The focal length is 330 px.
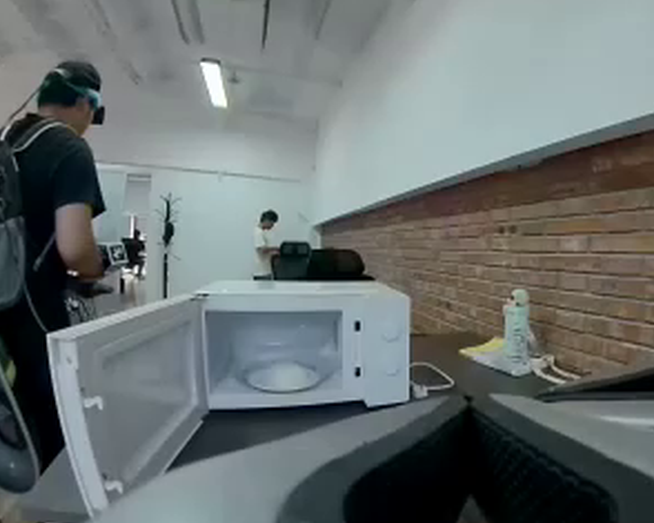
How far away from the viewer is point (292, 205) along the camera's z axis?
5061 mm

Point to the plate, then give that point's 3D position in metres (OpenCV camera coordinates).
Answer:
[281,377], at (-0.106, 0.250, 0.761)

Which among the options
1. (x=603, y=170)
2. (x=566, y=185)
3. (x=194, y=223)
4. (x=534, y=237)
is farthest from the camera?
(x=194, y=223)

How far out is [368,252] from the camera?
284.3 cm

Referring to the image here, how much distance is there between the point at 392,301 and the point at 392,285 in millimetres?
1595

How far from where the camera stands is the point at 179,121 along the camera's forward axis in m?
4.85

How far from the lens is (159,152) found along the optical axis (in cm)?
483.9

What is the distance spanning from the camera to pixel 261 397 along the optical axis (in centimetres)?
73.3

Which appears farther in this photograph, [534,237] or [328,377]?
[534,237]

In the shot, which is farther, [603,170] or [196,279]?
[196,279]

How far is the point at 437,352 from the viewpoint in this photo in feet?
3.58

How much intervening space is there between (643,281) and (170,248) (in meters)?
5.25

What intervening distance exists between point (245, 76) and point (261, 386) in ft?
13.35

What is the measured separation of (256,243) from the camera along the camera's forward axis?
480.5 centimetres

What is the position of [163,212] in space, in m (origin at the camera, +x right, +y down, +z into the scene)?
(-2.313, -0.638, 4.893)

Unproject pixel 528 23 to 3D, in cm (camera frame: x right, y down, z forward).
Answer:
(59.0, -78.8, 79.8)

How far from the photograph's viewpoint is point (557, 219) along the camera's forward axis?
0.86 m

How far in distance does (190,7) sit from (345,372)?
289.7cm
